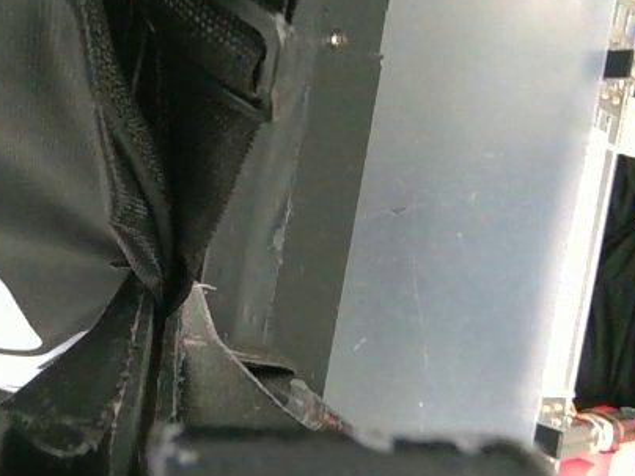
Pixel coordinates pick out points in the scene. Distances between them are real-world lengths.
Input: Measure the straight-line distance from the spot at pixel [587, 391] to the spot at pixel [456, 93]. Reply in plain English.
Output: The estimated distance from the spot at pixel [456, 93] to the spot at pixel [587, 391] is 57.7 cm.
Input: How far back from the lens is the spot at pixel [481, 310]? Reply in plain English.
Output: From the lens, the spot at pixel [481, 310] is about 67.4 cm away.
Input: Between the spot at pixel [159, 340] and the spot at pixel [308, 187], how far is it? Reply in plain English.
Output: Taking depth into account, the spot at pixel [308, 187] and the spot at pixel [159, 340] are 37.1 cm apart.
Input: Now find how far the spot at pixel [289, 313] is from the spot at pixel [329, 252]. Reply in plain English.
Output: Taking depth into account, the spot at pixel [329, 252] and the spot at pixel [289, 313] are 5.4 cm apart.
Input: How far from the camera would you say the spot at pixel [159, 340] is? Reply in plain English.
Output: From the look of it, the spot at pixel [159, 340] is 10.4 cm from the camera.
